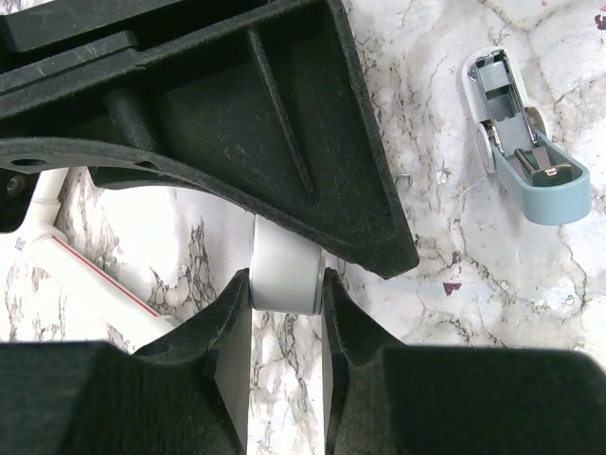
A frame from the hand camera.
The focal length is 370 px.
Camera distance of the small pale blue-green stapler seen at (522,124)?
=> About 17.8 centimetres.
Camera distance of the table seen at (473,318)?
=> About 20.1 centimetres.
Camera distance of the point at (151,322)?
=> About 25.0 centimetres.
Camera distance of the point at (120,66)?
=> About 9.1 centimetres.
